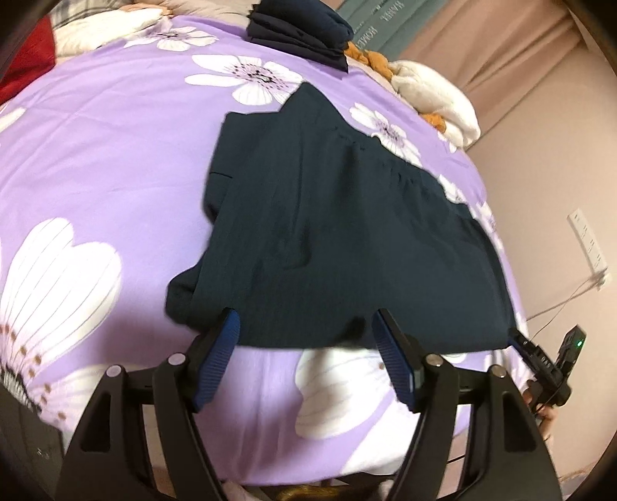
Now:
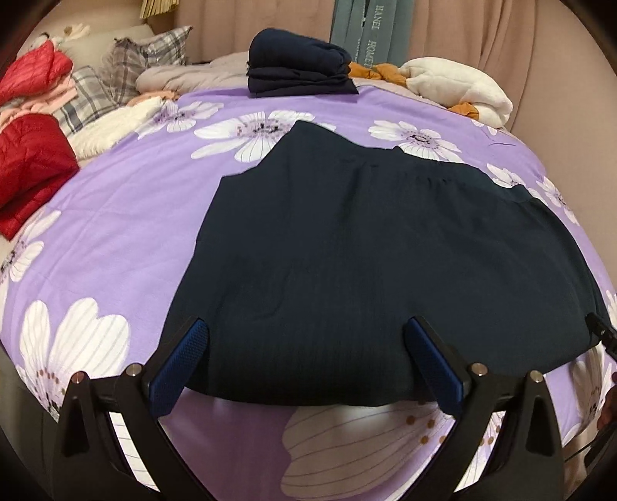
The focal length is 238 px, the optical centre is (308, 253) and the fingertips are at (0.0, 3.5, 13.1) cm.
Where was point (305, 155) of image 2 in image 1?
[312, 120]
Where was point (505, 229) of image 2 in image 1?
[453, 237]
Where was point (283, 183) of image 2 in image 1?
[297, 142]
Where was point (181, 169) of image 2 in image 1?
[173, 90]
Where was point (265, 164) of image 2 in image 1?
[279, 117]
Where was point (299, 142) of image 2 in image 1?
[308, 104]
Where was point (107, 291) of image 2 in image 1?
[86, 213]
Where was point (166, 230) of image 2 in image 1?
[159, 152]
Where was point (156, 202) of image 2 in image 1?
[146, 119]
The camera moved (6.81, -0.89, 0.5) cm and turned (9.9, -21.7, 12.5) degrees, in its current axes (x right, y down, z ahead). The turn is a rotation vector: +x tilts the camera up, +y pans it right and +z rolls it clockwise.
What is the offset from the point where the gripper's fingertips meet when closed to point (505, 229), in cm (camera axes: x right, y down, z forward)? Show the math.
Same point in image 1: (453, 237)
Lens distortion: too large to triangulate
Estimated depth ≈ 17.2 cm
Right of the camera ≈ 19.3 cm
Down from the camera ≈ -2.3 cm
Offset = (right, down, depth) − fingertips = (19.3, -2.3, 17.2) − (0.0, 3.5, 13.1) = (19.3, -5.8, 4.1) cm
If I closed now, would that point be between the fingertips? no
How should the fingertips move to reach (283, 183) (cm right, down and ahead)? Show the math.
Same point in image 1: (297, 142)
Lens distortion: small
Without the rotation = (297, 142) rotated by (-9.9, 21.7, -12.5) degrees = (368, 181)
Parallax in x = 368 − 283 = 85 px
Pixels from centre = 368 − 308 = 60 px
Depth = (focal length × move right − pixels from centre × move ahead) / parallax = (238 × 6.81 − 60 × 0.5) / 85 = (1620.78 − 30) / 85 = 1590.78 / 85 = 18.7 cm
Right of the camera ≈ -2.1 cm
Down from the camera ≈ -5.7 cm
Offset = (right, down, depth) − fingertips = (-2.1, -5.7, 18.7) − (0.0, 3.5, 13.1) = (-2.1, -9.2, 5.6) cm
If I closed now, would that point be between the fingertips? no
